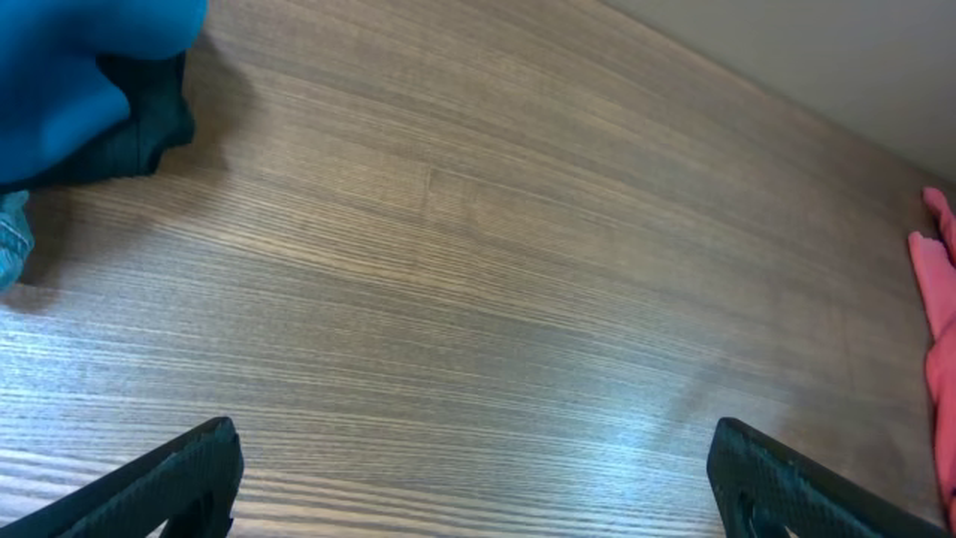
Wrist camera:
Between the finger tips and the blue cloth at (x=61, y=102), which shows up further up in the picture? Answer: The blue cloth at (x=61, y=102).
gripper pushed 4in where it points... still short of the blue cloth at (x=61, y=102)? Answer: Yep.
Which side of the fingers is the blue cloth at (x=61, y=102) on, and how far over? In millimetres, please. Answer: 184 to the left
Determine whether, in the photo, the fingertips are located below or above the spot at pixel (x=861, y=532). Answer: Above.
